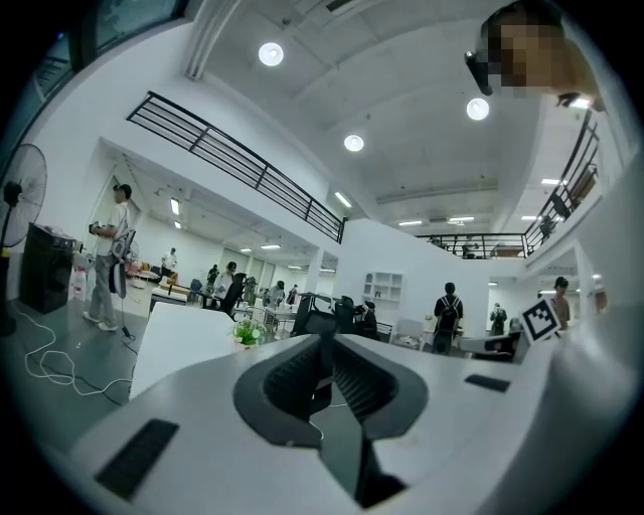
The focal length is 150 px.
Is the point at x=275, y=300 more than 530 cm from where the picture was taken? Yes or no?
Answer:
No
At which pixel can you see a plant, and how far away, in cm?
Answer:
x=247, y=330, 62 cm
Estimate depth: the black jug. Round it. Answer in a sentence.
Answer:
I can't spot any black jug.
